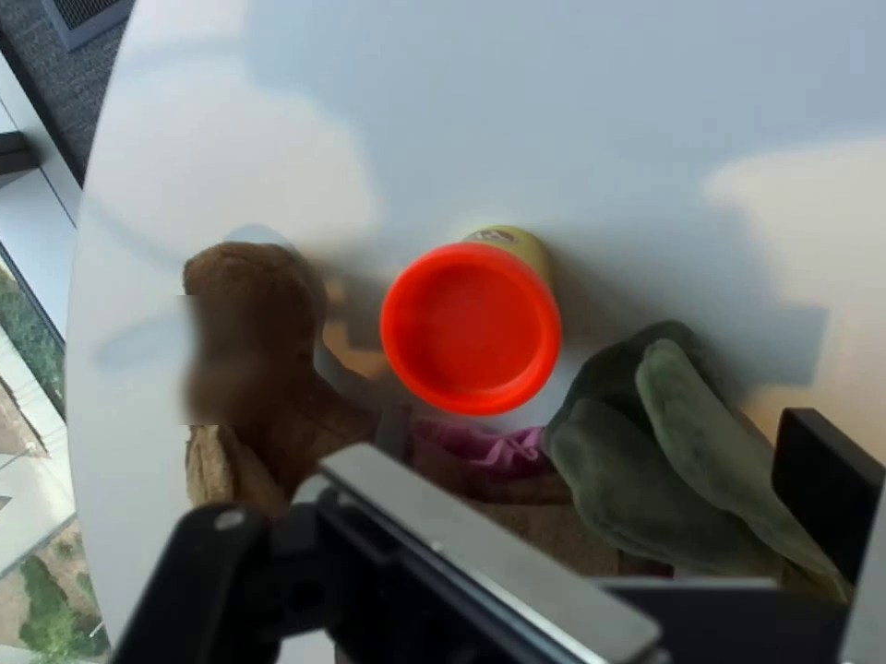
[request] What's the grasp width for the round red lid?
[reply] 5.2 centimeters.
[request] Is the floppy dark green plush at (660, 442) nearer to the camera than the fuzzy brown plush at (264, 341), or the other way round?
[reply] The floppy dark green plush.
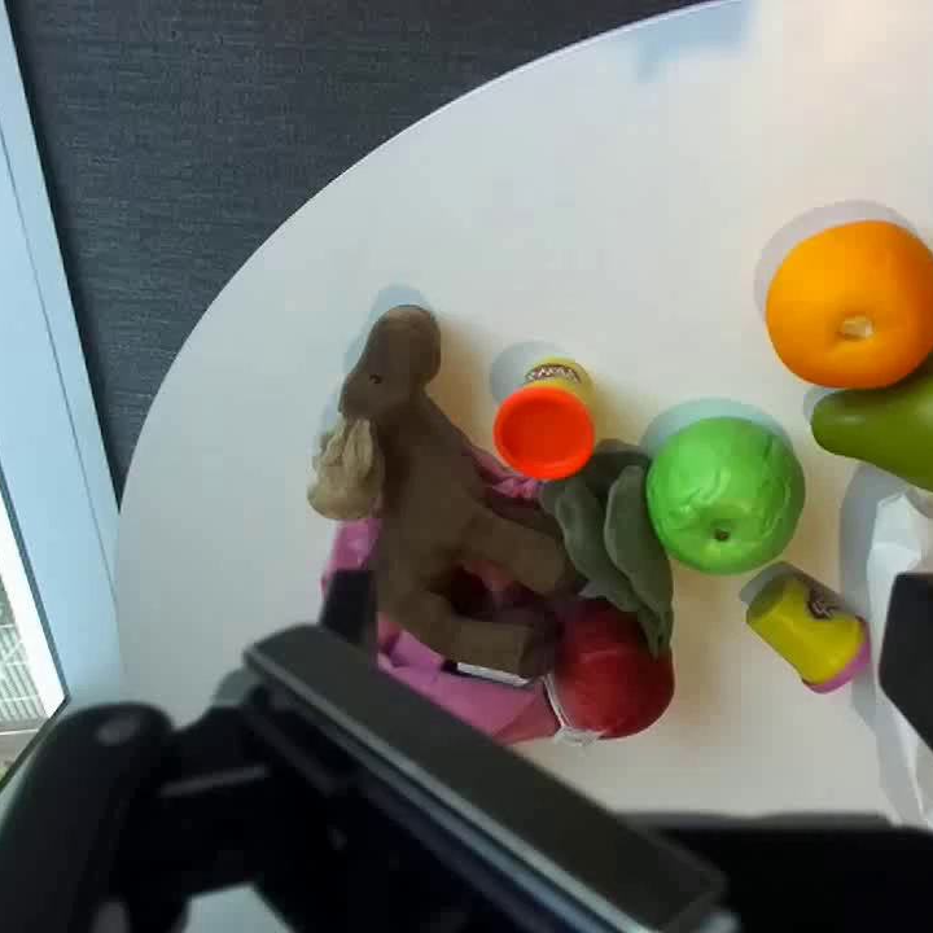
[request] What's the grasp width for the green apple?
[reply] 7.5 centimeters.
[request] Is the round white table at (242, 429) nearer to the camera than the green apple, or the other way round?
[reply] The green apple.
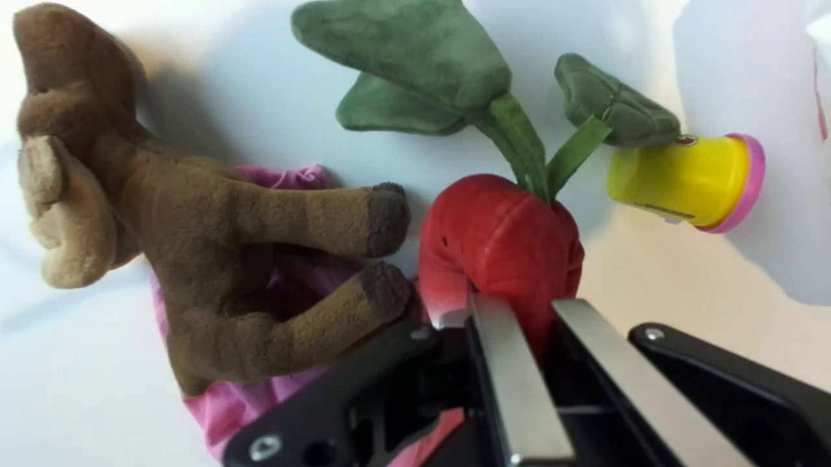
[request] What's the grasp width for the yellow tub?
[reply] 4.1 centimeters.
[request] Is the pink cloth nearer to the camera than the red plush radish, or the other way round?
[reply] The red plush radish.
